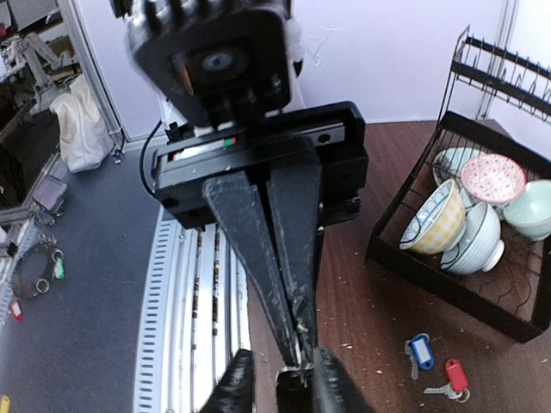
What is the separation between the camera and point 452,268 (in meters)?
0.328

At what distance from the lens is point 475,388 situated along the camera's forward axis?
263 mm

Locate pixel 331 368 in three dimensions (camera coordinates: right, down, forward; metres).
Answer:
(0.015, 0.048, 0.075)

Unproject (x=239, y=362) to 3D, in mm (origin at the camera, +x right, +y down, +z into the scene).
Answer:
(-12, 48, 79)

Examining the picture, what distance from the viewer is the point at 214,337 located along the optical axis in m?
0.352

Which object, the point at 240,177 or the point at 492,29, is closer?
the point at 240,177

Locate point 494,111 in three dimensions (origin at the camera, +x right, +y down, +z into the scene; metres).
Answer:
(0.617, -0.266, 0.651)

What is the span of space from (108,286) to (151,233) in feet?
0.397

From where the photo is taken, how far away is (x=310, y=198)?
10.8 cm

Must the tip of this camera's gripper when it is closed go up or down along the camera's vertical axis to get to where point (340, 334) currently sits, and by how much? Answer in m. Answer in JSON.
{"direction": "down", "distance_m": 0.111}

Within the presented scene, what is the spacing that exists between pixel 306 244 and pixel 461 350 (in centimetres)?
35.3

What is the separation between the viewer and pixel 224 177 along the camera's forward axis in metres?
0.113

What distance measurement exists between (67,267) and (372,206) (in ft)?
1.834

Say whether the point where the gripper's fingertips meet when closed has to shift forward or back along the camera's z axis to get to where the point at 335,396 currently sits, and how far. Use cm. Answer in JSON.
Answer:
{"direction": "back", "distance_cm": 2.7}

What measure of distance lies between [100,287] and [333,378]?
460 mm

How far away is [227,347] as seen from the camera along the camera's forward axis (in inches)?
13.49

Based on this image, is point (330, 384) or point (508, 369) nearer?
point (330, 384)

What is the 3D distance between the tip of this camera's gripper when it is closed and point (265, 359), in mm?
275

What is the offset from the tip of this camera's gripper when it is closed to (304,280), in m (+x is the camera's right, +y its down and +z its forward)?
(0.007, -0.028, 0.010)

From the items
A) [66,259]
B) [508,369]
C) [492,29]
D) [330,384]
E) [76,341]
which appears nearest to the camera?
[330,384]

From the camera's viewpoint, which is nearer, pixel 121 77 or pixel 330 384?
pixel 330 384

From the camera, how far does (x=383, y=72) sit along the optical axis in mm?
620

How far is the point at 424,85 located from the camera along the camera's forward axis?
64.7 centimetres

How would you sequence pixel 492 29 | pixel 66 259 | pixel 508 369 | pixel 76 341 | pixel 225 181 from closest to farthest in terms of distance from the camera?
pixel 225 181
pixel 508 369
pixel 76 341
pixel 66 259
pixel 492 29

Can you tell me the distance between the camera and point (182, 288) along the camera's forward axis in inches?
15.74

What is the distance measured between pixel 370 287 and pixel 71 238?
21.49 inches

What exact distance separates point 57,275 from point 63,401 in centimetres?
22.9
